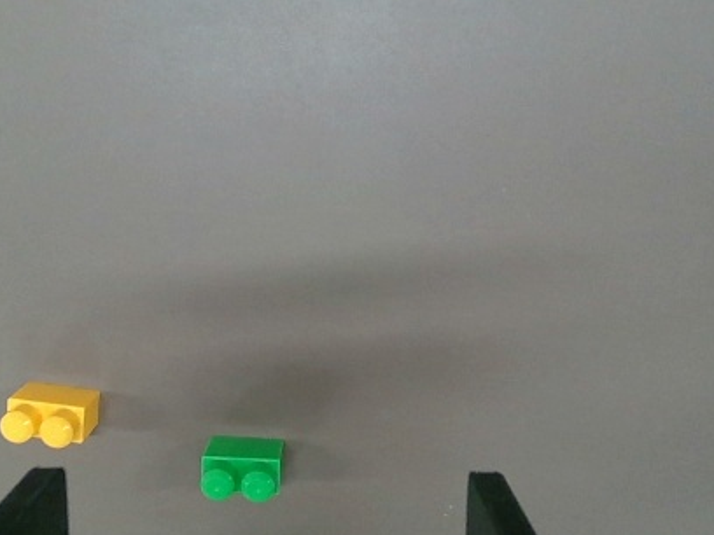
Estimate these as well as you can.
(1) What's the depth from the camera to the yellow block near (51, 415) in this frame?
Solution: 52.5 centimeters
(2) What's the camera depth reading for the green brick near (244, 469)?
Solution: 54.2 centimeters
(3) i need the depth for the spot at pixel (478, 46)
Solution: 52.2 centimeters
